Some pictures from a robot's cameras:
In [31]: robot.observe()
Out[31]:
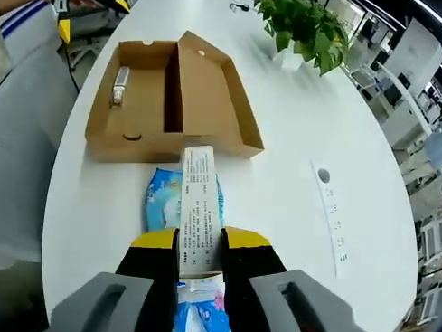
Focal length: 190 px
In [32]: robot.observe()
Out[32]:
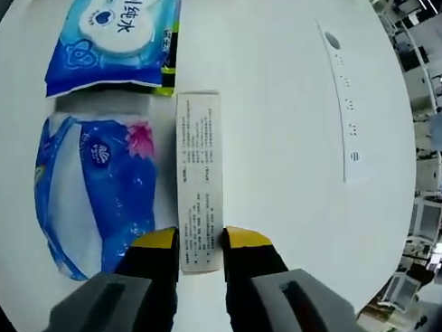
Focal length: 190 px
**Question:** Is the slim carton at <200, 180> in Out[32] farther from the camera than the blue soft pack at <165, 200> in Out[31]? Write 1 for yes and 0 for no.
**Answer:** 0

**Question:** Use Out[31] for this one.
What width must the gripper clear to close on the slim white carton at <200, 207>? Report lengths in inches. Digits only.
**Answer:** 1.1

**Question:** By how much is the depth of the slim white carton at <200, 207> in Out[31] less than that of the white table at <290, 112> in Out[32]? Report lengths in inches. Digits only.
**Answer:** 3.1

